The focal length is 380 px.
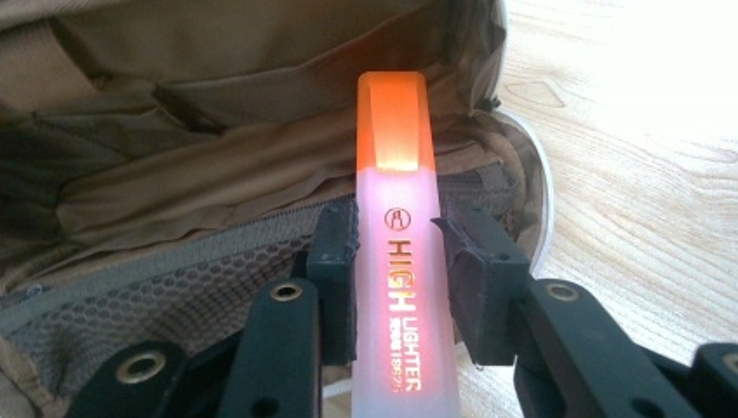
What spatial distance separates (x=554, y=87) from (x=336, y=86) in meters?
0.12

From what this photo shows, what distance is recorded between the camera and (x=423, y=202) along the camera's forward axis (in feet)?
0.30

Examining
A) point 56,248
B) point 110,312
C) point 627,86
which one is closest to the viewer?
point 110,312

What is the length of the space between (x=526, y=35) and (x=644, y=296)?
0.506ft

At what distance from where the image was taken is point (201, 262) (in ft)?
0.42

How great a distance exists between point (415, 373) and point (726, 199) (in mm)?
167

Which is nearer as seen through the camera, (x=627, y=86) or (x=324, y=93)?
(x=324, y=93)

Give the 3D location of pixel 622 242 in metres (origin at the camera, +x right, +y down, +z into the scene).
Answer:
(0.104, 0.014, 0.154)

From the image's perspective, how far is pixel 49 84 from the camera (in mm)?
105

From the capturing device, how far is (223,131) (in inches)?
6.82

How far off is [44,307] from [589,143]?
0.755 feet

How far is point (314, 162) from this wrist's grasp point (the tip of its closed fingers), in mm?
82

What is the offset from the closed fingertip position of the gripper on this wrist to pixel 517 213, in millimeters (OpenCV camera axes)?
(44, -5, 20)

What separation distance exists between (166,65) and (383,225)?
8.9 centimetres

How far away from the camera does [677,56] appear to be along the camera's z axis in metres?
0.20

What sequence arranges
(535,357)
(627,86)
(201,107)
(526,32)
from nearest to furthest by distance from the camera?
(535,357), (201,107), (627,86), (526,32)

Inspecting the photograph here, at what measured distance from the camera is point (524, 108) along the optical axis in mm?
194

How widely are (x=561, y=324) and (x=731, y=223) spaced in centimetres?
14.7

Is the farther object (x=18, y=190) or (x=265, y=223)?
(x=18, y=190)

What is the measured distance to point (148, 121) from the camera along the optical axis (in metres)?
0.14

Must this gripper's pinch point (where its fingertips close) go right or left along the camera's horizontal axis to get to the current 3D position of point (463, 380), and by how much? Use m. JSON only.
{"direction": "right", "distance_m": 0.026}

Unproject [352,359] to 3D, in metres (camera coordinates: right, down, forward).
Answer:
(-0.003, 0.029, 0.074)

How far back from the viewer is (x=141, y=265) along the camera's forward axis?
12.9cm

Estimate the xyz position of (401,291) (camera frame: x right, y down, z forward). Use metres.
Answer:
(0.007, 0.018, 0.082)

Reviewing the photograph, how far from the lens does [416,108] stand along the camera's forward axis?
10.5 cm

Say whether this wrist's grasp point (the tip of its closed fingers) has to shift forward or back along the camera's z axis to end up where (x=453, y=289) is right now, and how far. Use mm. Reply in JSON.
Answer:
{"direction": "back", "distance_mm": 28}

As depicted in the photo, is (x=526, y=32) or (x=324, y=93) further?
(x=526, y=32)
